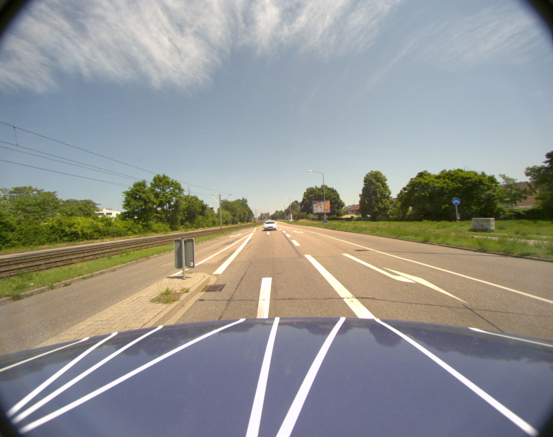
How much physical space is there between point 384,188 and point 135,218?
57.3m

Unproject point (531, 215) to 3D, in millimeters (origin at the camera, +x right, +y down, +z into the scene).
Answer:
(44303, -851, 33868)

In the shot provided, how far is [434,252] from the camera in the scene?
876cm

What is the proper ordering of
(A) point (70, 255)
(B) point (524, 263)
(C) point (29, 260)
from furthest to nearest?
(A) point (70, 255), (C) point (29, 260), (B) point (524, 263)

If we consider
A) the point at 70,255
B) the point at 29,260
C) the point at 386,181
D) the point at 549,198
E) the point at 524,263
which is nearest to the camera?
the point at 524,263

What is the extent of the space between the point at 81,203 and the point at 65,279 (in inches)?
3775

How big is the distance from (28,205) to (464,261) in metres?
89.9

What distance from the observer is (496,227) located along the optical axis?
651 inches

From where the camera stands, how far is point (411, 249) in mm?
9701

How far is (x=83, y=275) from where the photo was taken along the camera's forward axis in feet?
22.2

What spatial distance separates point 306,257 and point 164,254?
316 inches

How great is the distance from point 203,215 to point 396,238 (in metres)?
50.8

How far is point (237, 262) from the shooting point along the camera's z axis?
7.96m

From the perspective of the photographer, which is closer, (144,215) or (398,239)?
(398,239)

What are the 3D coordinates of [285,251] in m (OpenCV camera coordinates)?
(0.40, 1.62, 10.31)

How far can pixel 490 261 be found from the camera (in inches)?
273

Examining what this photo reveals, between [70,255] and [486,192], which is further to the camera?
[486,192]

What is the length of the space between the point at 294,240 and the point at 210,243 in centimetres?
726

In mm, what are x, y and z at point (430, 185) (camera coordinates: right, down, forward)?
(28182, -6452, 35845)

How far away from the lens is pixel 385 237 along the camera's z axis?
48.9 feet

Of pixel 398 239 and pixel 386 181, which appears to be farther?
pixel 386 181

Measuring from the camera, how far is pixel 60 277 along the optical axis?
21.4 ft

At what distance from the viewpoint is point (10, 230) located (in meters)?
16.3
